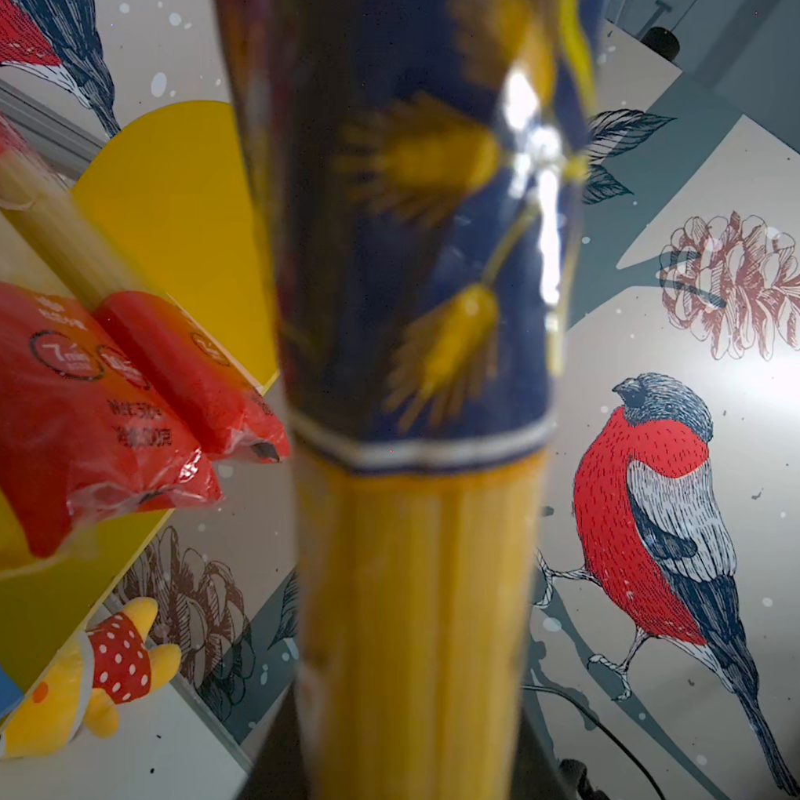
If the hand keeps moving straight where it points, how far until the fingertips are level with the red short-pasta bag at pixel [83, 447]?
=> about 4.4 cm
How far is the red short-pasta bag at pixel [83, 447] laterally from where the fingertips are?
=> left 7.6 cm
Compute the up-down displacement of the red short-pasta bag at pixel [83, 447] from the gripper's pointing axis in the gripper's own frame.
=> up 0.4 cm
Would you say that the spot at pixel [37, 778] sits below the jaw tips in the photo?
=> yes
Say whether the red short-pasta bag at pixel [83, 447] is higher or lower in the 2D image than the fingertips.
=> higher
